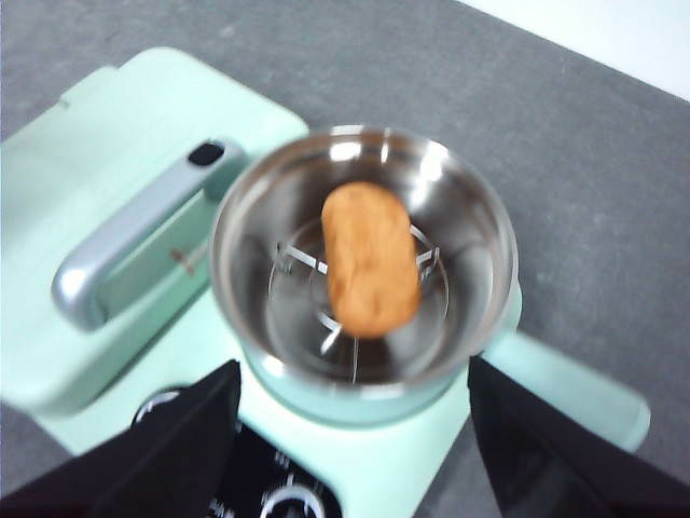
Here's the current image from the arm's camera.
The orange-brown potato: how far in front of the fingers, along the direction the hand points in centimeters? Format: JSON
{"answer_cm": 12.0}
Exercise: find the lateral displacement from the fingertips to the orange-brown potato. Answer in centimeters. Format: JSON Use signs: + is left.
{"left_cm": -0.8}
